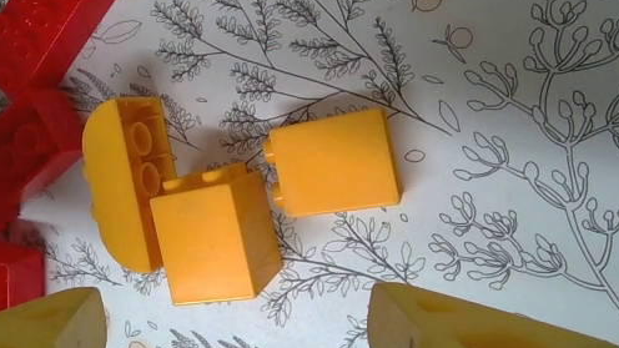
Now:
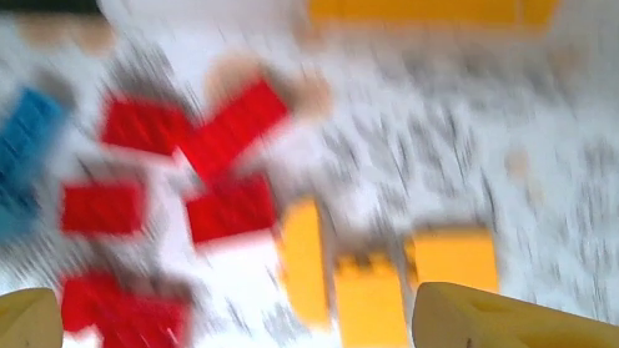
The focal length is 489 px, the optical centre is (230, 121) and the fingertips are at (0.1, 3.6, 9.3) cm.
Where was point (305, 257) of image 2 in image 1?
[111, 182]
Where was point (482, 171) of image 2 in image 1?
[376, 16]
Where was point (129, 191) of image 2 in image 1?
out of view
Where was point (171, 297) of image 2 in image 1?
[21, 245]
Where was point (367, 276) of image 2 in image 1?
[194, 198]
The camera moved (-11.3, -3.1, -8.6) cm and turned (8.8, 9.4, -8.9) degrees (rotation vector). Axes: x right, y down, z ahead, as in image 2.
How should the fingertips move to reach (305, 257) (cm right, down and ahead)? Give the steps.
In image 1: (111, 182)
Lens distortion: small
With the camera's turn undone = (111, 182) rotated by (-8.8, -9.4, 8.9) degrees = (2, 238)
Shift in x = 2 − 305 = -303 px
Pixels from centre = 2 − 230 = -228 px
Depth = (focal length × move right − pixels from centre × move ahead) ÷ shift = (489 × (-11.3) − (-228) × (-8.6)) ÷ (-303) = (-5525.7 − 1960.8) ÷ (-303) = -7486.5 ÷ (-303) = 24.7 cm
Right of the camera = (x − centre x) × depth ÷ focal length = (305 − 230) × 24.7 ÷ 489 = 3.8 cm
Down from the camera = (y − centre y) × depth ÷ focal length = (257 − 121) × 24.7 ÷ 489 = 6.9 cm
Offset = (right, down, depth) − fingertips = (3.8, 6.9, 24.7) − (0.1, 3.6, 9.3) = (3.7, 3.3, 15.4) cm
Between the fingers? no
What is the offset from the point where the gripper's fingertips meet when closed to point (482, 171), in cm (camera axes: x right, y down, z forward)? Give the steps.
In image 1: (376, 16)
Lens distortion: small
With the camera's turn undone = (376, 16) rotated by (-8.8, -9.4, 8.9) degrees = (298, 111)
Shift in x = 298 − 482 = -184 px
Pixels from centre = 298 − 230 = 68 px
Depth = (focal length × move right − pixels from centre × move ahead) ÷ shift = (489 × (-11.3) − 68 × (-8.6)) ÷ (-184) = (-5525.7 − (-584.8)) ÷ (-184) = -4940.9 ÷ (-184) = 26.9 cm
Right of the camera = (x − centre x) × depth ÷ focal length = (482 − 230) × 26.9 ÷ 489 = 13.9 cm
Down from the camera = (y − centre y) × depth ÷ focal length = (171 − 121) × 26.9 ÷ 489 = 2.8 cm
Offset = (right, down, depth) − fingertips = (13.9, 2.8, 26.9) − (0.1, 3.6, 9.3) = (13.8, -0.8, 17.6) cm
Between the fingers? no
